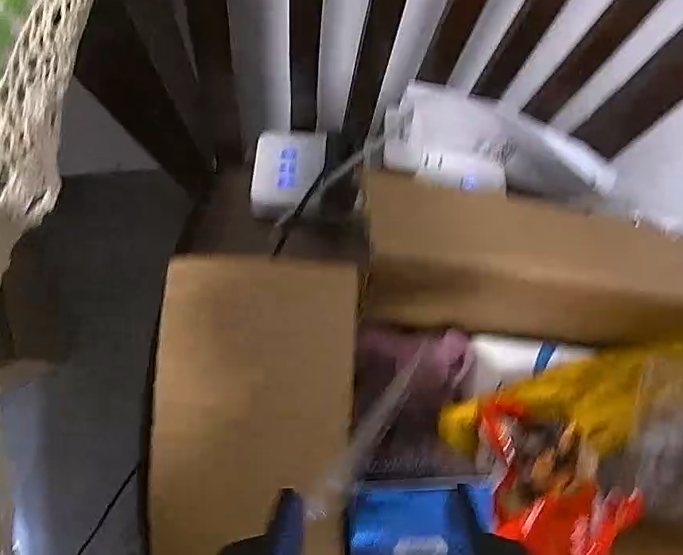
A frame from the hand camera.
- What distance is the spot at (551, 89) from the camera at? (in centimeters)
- 33.8 centimeters
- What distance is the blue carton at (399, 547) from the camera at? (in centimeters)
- 17.3 centimeters
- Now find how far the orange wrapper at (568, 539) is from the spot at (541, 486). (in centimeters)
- 5.0 centimeters
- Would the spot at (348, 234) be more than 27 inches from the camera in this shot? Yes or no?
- No
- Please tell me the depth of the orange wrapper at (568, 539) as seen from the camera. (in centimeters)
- 19.5 centimeters
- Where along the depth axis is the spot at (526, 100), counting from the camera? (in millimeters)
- 362 millimeters
